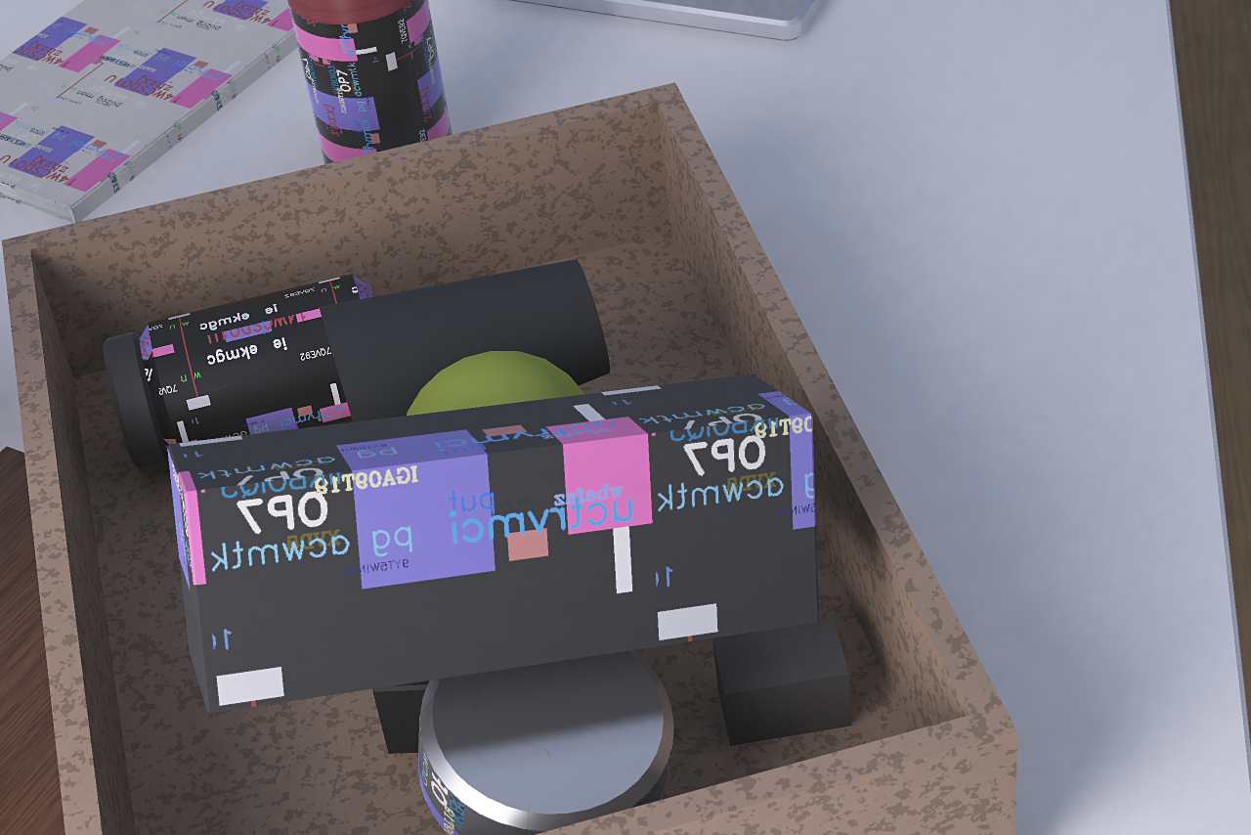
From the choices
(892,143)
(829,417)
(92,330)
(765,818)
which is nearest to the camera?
(765,818)

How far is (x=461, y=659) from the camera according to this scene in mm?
763

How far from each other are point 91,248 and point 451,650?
33.6cm

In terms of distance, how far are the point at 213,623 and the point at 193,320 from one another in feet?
0.86

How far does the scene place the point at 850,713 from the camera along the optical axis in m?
0.85

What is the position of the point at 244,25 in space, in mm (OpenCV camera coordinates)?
(-201, -206, 1245)

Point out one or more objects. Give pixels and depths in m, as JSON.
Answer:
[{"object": "block", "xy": [782, 681], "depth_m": 0.835}, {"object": "jar", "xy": [230, 371], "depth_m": 0.959}]

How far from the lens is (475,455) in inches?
29.43

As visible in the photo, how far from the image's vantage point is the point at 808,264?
106.2 cm

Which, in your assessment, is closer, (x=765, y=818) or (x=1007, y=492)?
(x=765, y=818)

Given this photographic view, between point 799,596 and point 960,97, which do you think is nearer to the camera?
point 799,596

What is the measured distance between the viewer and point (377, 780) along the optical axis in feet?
2.81

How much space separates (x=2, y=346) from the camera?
42.36 inches

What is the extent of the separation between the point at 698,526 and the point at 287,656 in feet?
0.46

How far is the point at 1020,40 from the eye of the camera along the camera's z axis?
1.18m

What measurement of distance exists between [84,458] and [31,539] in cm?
4.7

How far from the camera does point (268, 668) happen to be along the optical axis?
745mm

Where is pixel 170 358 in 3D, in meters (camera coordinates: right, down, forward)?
(-0.185, -0.024, 0.958)
